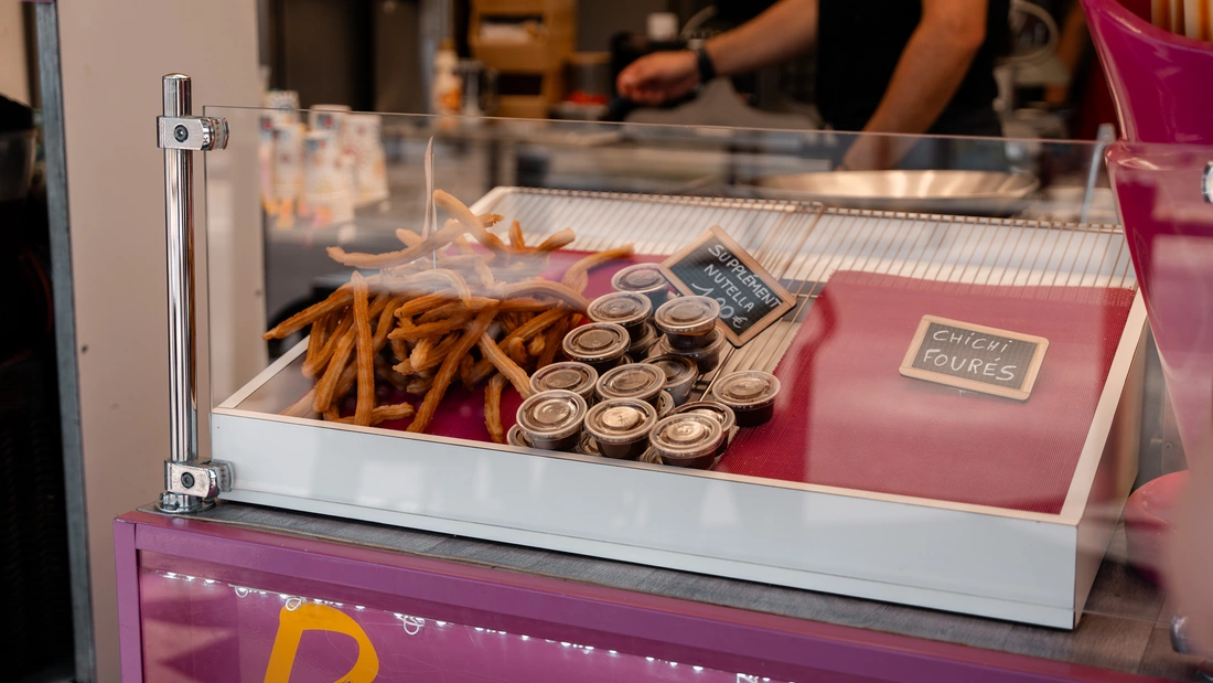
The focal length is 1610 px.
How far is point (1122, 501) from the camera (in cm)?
140.7
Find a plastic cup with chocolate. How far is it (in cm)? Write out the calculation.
Pixel: (553, 418)
Edges: (518, 425), (584, 414)
Span in the image = sqrt((584 - 518)^2 + (425 - 414)^2) = 67 px
True span ≈ 6.2 cm
Depth = focal length * true span / span in the image = 1610 * 6.2 / 67 = 149.0 cm
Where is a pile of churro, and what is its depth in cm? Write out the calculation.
Pixel: (438, 321)
Edges: (303, 373), (631, 248)
Span in the image = sqrt((631 - 303)^2 + (373 - 248)^2) = 351 px
True span ≈ 34.5 cm
Depth = focal length * true span / span in the image = 1610 * 34.5 / 351 = 158.2 cm
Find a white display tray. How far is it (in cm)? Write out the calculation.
Pixel: (720, 501)
Edges: (218, 450), (1136, 443)
Span in the image = sqrt((1136 - 218)^2 + (450 - 443)^2) = 918 px
True span ≈ 81.6 cm
Depth = focal length * true span / span in the image = 1610 * 81.6 / 918 = 143.1 cm
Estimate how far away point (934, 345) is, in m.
1.48
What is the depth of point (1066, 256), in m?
1.52
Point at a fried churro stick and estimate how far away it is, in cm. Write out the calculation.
Pixel: (363, 352)
Edges: (361, 273), (365, 425)
Span in the image = sqrt((365 - 361)^2 + (425 - 273)^2) = 152 px
True span ≈ 14.9 cm
Depth = focal length * true span / span in the image = 1610 * 14.9 / 152 = 157.8 cm
